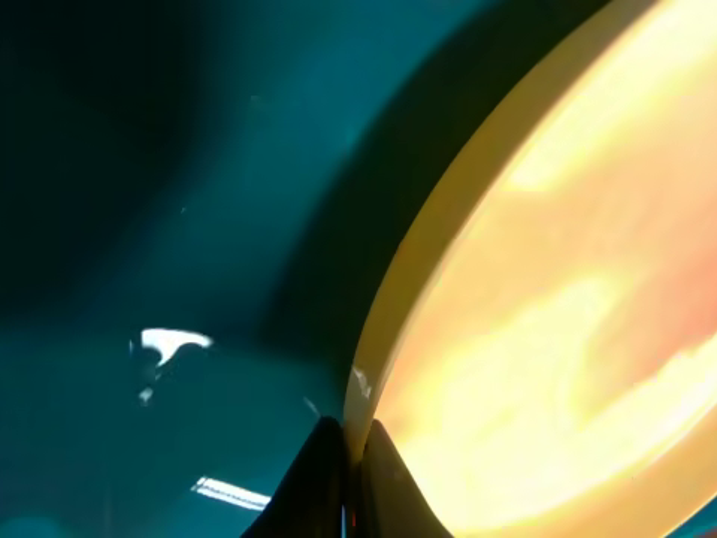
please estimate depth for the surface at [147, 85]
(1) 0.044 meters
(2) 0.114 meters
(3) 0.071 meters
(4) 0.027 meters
(3)
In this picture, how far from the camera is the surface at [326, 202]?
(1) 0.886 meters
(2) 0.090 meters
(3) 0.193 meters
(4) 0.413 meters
(2)
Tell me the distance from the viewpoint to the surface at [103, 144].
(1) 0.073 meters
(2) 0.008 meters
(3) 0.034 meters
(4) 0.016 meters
(1)
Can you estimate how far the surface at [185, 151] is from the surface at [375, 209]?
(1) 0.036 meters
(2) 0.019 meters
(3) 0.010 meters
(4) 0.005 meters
(1)
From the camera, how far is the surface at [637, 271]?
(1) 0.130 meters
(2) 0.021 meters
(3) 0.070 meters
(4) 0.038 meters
(1)
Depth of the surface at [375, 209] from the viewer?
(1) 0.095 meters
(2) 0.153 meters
(1)
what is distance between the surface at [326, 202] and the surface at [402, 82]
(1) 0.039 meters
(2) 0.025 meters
(2)
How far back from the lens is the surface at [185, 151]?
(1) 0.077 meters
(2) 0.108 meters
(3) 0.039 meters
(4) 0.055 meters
(1)
